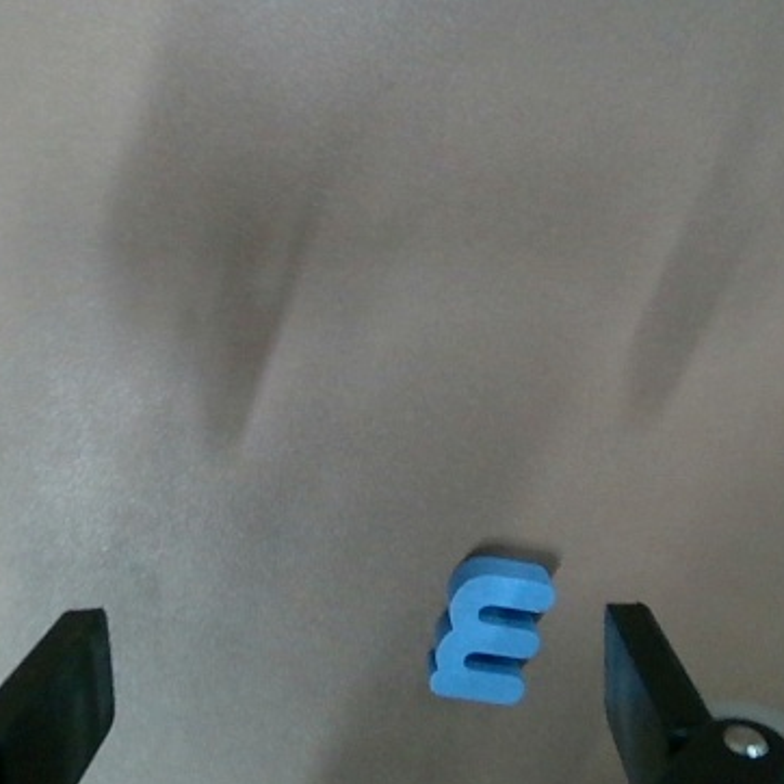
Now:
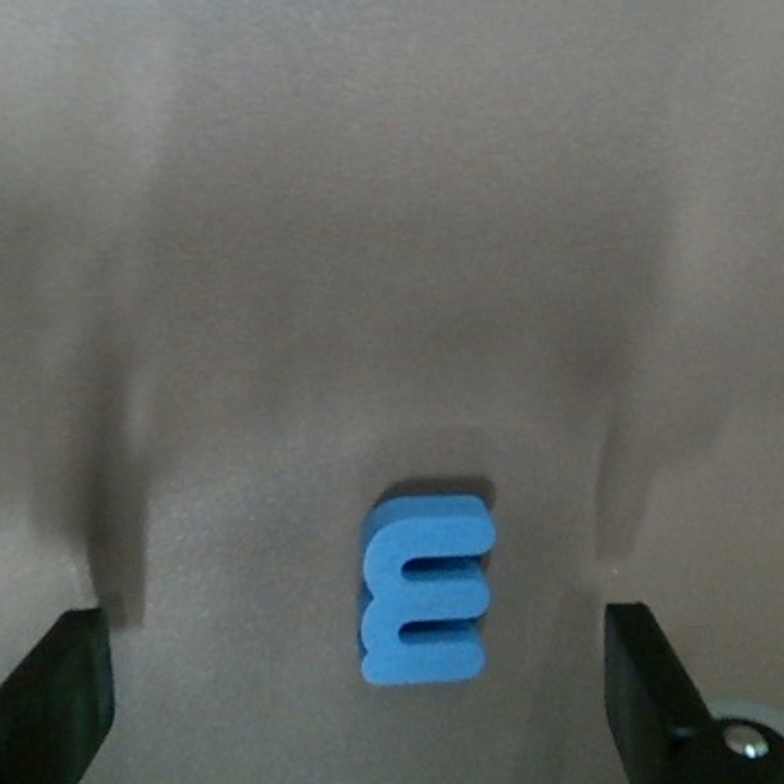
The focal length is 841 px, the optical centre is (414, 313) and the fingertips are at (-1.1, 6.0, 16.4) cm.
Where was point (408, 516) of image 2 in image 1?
[490, 573]
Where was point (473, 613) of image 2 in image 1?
[525, 655]
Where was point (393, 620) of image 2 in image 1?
[462, 649]
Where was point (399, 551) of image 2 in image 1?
[479, 598]
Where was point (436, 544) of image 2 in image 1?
[508, 598]
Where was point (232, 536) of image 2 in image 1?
[331, 560]
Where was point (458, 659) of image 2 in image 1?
[507, 687]
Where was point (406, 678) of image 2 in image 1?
[463, 694]
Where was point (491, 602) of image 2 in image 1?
[536, 648]
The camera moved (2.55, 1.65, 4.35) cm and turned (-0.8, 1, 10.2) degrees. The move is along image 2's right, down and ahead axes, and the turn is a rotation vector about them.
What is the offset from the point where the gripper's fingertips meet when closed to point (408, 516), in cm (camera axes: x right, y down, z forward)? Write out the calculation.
Match in image 1: (490, 573)
Lens distortion: small
Corrected for the turn = (490, 573) rotated by (0.8, -1, -10.2) degrees = (519, 544)
Disparity in x = 519 - 408 = 111 px
Pixels from centre = 519 - 414 = 105 px
Depth = (focal length * move right - pixels from centre * move ahead) / disparity = (841 * 2.55 - 105 * 4.35) / 111 = (2144.55 - 456.75) / 111 = 1687.8 / 111 = 15.2 cm
Right of the camera = (x - centre x) * depth / focal length = (408 - 414) * 15.2 / 841 = -0.1 cm
Down from the camera = (y - centre y) * depth / focal length = (516 - 313) * 15.2 / 841 = 3.7 cm
Offset = (right, down, depth) - fingertips = (-0.1, 3.7, 15.2) - (-1.1, 6.0, 16.4) = (1.0, -2.3, -1.2) cm
Would the fingertips close on that exact spot? no
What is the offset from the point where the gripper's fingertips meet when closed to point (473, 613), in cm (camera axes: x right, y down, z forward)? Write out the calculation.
Match in image 1: (525, 655)
Lens distortion: small
Corrected for the turn = (525, 655) rotated by (0.8, -1, -10.2) degrees = (567, 617)
Disparity in x = 567 - 473 = 94 px
Pixels from centre = 567 - 414 = 153 px
Depth = (focal length * move right - pixels from centre * move ahead) / disparity = (841 * 2.55 - 153 * 4.35) / 94 = (2144.55 - 665.55) / 94 = 1479 / 94 = 15.7 cm
Right of the camera = (x - centre x) * depth / focal length = (473 - 414) * 15.7 / 841 = 1.1 cm
Down from the camera = (y - centre y) * depth / focal length = (613 - 313) * 15.7 / 841 = 5.6 cm
Offset = (right, down, depth) - fingertips = (1.1, 5.6, 15.7) - (-1.1, 6.0, 16.4) = (2.2, -0.4, -0.7) cm
Would the fingertips close on that exact spot? maybe
